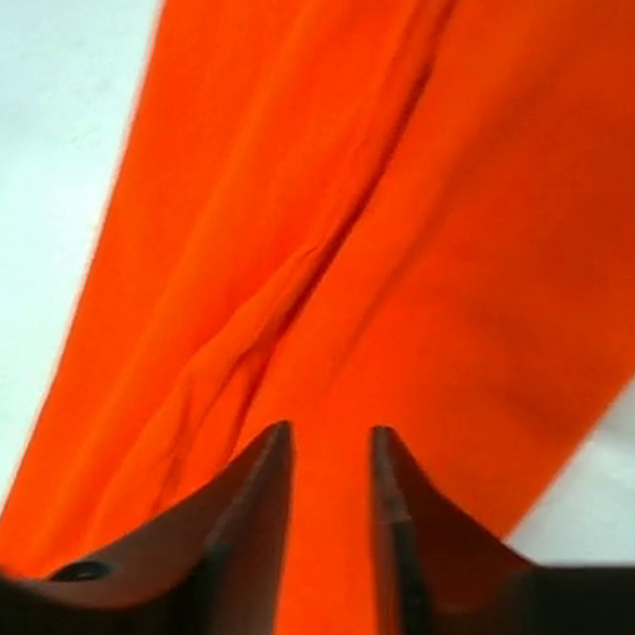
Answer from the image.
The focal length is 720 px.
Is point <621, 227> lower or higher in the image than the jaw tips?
higher
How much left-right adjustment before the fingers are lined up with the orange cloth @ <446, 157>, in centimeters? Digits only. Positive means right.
3.0
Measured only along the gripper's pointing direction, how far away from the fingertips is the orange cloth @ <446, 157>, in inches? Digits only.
3.6
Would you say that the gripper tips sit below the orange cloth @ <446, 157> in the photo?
yes
